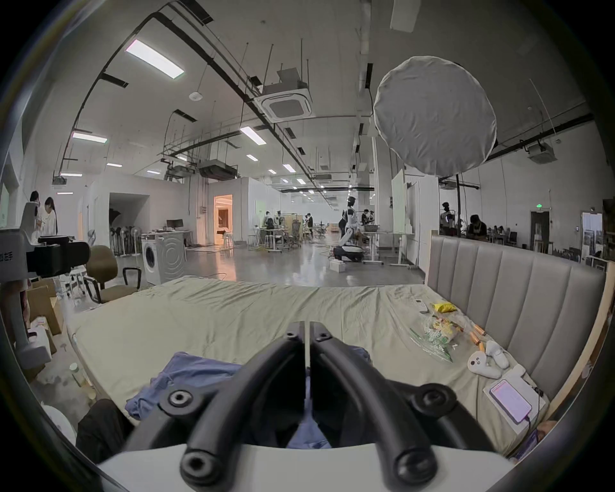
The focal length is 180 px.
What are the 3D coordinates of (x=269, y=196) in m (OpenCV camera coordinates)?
(-1.769, -2.313, 8.155)

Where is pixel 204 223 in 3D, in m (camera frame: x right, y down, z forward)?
(-4.670, -1.030, 7.368)

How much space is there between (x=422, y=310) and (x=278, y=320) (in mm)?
683

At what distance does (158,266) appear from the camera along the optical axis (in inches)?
83.46

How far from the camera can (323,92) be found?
14.583 ft

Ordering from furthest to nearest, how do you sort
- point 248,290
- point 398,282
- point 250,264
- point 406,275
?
point 250,264
point 406,275
point 398,282
point 248,290

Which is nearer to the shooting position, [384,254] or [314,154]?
[384,254]

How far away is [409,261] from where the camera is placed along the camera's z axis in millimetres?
3832

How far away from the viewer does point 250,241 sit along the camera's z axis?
7.233m

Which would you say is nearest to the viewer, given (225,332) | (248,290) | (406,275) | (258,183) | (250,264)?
(225,332)

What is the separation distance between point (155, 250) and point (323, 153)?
802.1 cm

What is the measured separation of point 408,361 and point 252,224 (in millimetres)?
7627

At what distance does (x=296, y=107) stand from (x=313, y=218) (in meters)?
5.221

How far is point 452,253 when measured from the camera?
0.773 m

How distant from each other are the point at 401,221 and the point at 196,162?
27.178 feet

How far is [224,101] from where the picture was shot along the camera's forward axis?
14.324 ft

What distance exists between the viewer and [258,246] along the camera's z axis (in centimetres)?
665.9

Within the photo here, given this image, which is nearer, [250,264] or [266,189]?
[250,264]

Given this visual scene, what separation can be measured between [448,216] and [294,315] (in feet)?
16.426

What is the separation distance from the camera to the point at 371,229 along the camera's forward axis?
4151mm

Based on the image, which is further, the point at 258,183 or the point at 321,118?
the point at 258,183

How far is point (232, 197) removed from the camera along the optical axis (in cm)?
731.4

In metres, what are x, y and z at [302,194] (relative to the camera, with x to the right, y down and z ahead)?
(-0.235, -2.281, 7.886)
